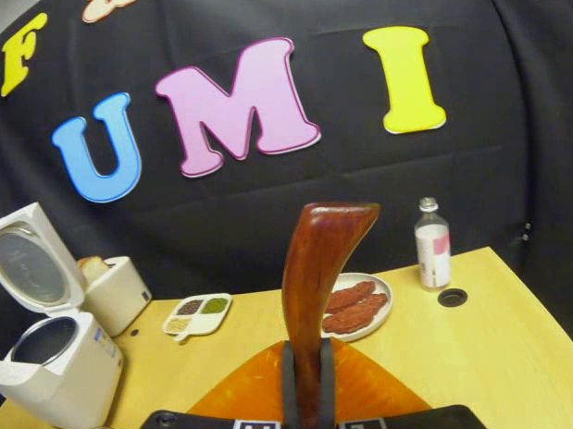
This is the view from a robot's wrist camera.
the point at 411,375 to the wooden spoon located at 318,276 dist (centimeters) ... 35.1
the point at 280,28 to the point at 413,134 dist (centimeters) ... 43.3
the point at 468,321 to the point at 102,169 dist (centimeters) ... 95.3
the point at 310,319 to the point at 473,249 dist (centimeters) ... 79.1
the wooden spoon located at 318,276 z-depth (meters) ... 0.106
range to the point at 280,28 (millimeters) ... 568
